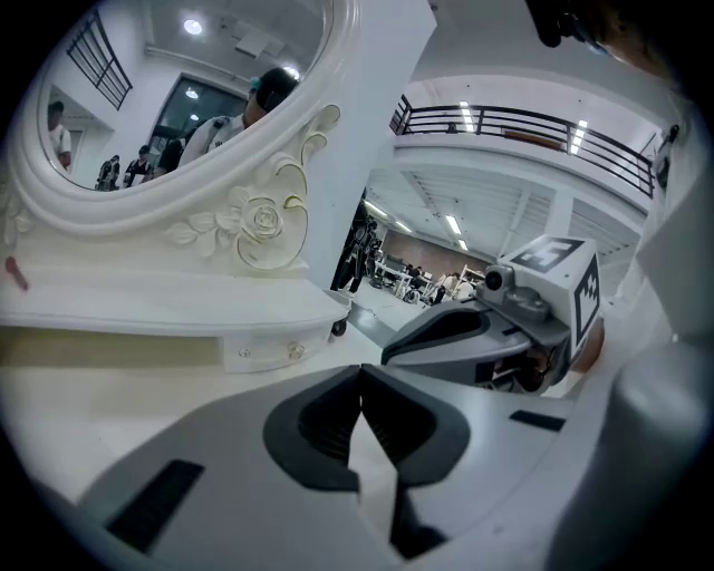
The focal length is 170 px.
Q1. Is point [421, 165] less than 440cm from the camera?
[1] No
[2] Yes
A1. 2

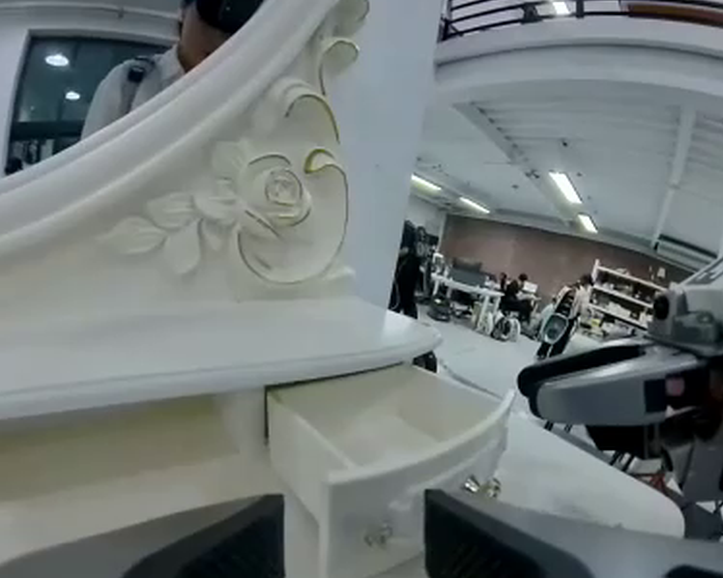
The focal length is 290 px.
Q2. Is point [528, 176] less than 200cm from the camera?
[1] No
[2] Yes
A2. 1

